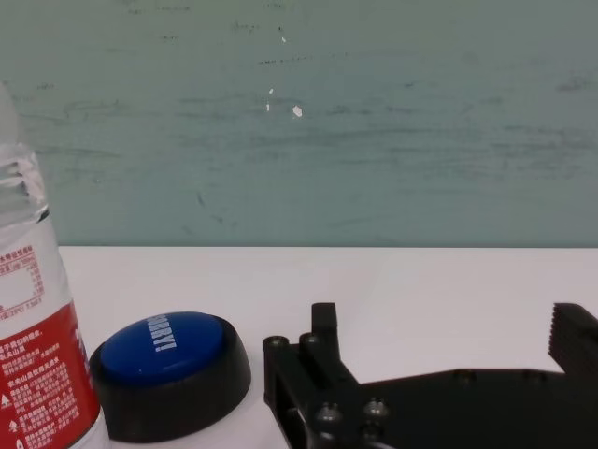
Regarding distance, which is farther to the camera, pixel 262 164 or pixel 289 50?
pixel 262 164

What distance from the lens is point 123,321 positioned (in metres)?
0.41

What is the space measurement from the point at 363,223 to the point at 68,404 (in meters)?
0.32

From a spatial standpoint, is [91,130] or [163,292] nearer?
[163,292]

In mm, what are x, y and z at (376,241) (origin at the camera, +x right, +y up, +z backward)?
(61, -8, -504)

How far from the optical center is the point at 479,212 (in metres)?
0.47

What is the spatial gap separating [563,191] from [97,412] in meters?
0.37

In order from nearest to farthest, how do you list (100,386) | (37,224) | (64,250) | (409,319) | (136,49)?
(37,224) → (100,386) → (409,319) → (136,49) → (64,250)

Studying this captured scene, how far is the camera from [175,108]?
1.686 feet

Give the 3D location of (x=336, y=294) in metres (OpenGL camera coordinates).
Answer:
(0.022, -0.046, -0.419)

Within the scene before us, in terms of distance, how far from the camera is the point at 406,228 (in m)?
0.49

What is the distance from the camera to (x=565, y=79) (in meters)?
0.42

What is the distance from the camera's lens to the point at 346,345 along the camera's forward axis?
349 mm

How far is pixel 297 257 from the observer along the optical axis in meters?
0.50

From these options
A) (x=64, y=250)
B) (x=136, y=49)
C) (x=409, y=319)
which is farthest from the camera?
(x=64, y=250)

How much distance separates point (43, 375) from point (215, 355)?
0.10 m

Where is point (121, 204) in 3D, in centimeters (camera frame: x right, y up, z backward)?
(-18.6, 2.8, -56.5)

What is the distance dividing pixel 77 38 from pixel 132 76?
0.06 metres

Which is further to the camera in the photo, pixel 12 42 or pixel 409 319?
pixel 12 42

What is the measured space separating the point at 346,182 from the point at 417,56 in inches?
4.65

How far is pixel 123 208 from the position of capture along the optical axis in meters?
0.57

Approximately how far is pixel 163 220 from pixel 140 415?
307 millimetres

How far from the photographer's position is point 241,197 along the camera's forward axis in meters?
0.53
